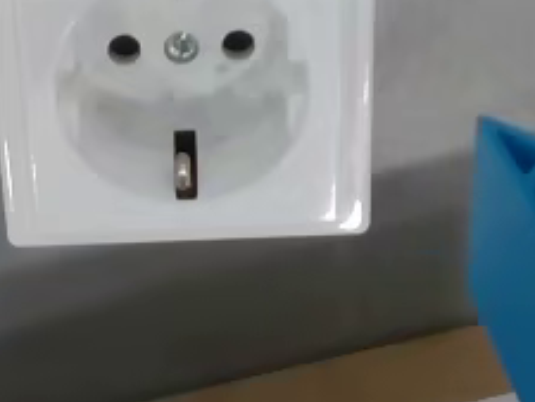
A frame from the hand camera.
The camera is 25.5 cm above the tabletop.
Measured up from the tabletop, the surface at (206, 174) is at 4.4 cm.
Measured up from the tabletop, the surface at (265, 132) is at 4.2 cm.
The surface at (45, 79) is 4.9 cm above the tabletop.
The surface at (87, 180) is 5.1 cm above the tabletop.
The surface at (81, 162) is 5.0 cm above the tabletop.
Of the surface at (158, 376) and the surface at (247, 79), the surface at (247, 79) is higher.
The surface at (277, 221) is 4.9 cm above the tabletop.
